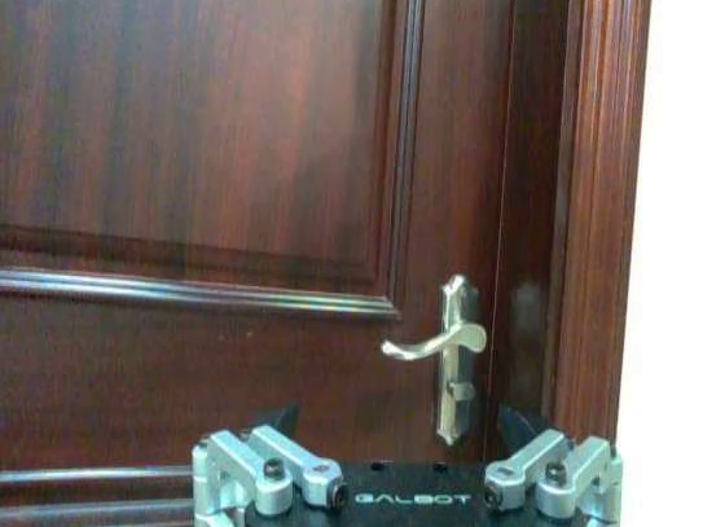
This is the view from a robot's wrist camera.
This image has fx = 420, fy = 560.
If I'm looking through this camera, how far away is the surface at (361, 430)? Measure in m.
0.460 m
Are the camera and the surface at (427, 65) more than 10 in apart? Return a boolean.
true
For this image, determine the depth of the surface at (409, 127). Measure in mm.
466 mm
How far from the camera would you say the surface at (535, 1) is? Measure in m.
0.448 m
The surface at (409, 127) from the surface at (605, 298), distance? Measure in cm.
24.0 cm
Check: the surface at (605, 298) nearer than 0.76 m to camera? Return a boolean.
true
